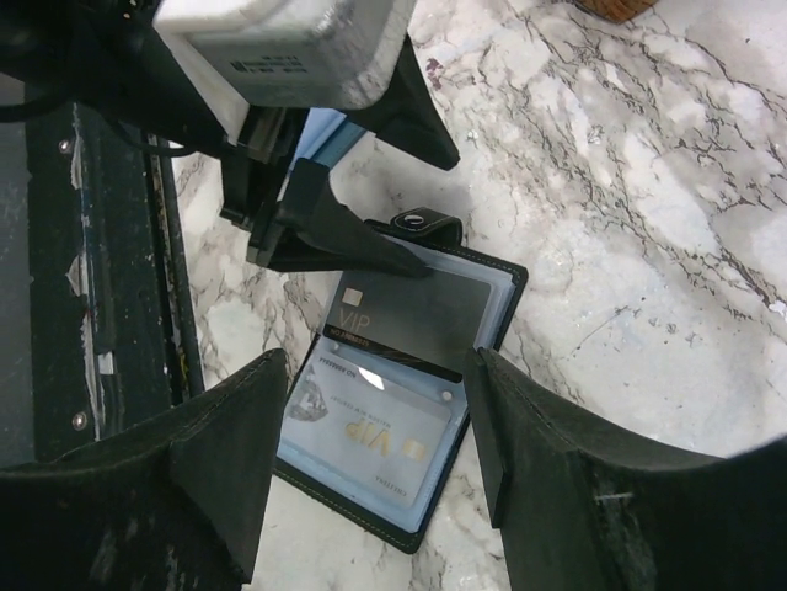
The axial distance from the jaws to the pale VIP card located at <353, 419> is 3.8cm.
The black card holder located at <422, 227> lies ahead of the gripper tips, along the gripper axis, by 10.1cm.
For the fingertips to be even with the dark card located at <416, 323>, the arm must advance 7.5cm.
To bring the tool in line with the pale VIP card located at <353, 419>, nudge it left.
The left/right gap between the gripper fingers and the dark card located at <416, 323> measures 1.6cm to the right.
Compared with the jaws, the black card holder located at <422, 227> is off to the right.
